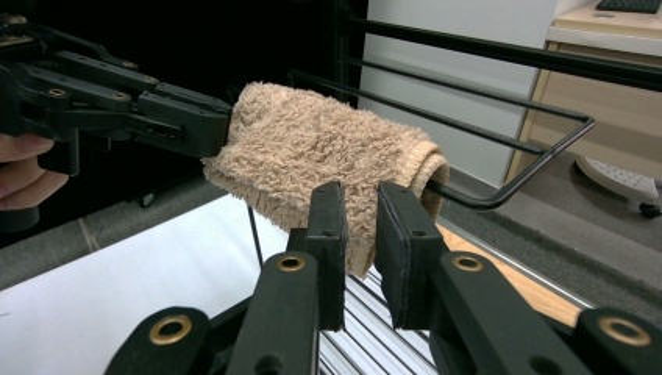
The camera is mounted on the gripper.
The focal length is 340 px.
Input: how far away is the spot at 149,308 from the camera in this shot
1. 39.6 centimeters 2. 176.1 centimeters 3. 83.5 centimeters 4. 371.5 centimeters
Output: 1.
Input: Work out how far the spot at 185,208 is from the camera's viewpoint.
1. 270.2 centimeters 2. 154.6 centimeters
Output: 2.
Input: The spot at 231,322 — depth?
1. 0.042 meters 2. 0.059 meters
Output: 2.
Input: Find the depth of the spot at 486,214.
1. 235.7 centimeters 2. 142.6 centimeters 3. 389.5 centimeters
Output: 2.
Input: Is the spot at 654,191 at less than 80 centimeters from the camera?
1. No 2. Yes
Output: 1.
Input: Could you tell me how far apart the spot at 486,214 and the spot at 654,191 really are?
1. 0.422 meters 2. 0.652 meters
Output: 2.
